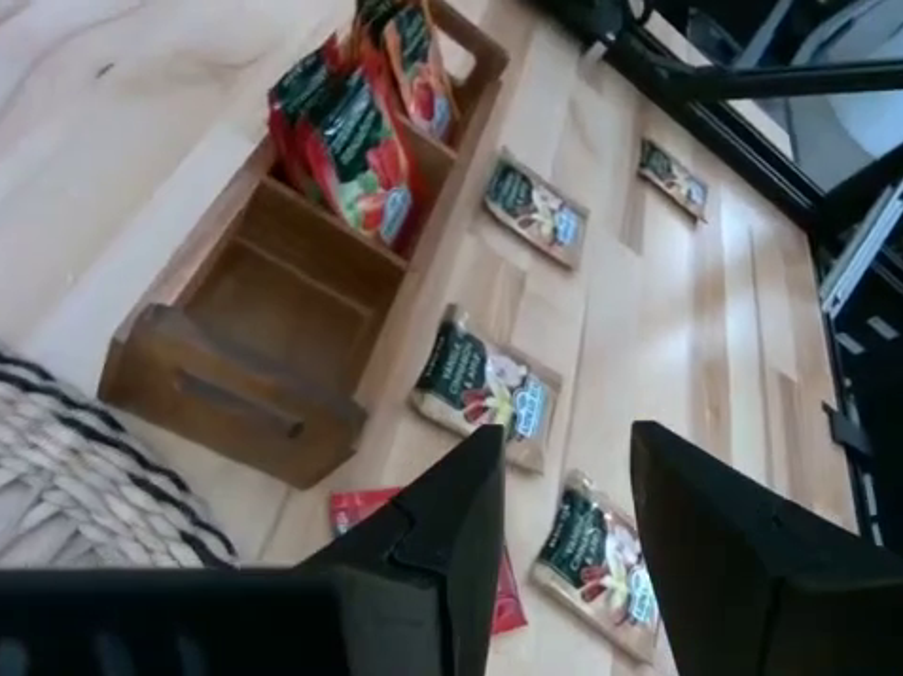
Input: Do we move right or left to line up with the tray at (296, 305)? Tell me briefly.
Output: With the gripper as reference, the tray at (296, 305) sits to the left.
